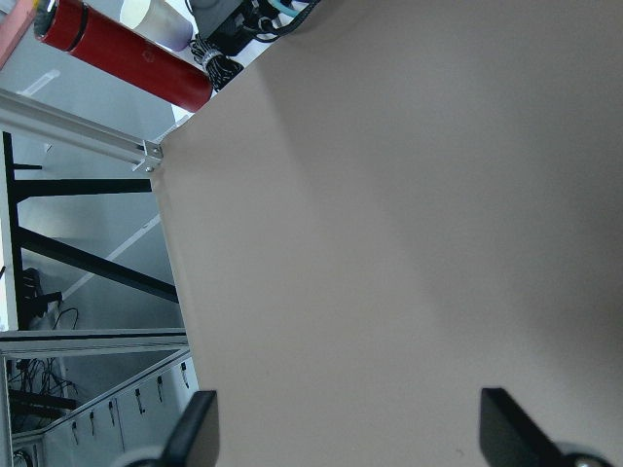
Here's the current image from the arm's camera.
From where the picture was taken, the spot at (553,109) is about 347 mm away.
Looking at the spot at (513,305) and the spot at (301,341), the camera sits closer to the spot at (513,305).
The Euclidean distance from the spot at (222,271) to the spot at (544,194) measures 332 mm.
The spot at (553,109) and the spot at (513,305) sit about 154 mm from each other.
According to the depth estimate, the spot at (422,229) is 385 mm from the camera.
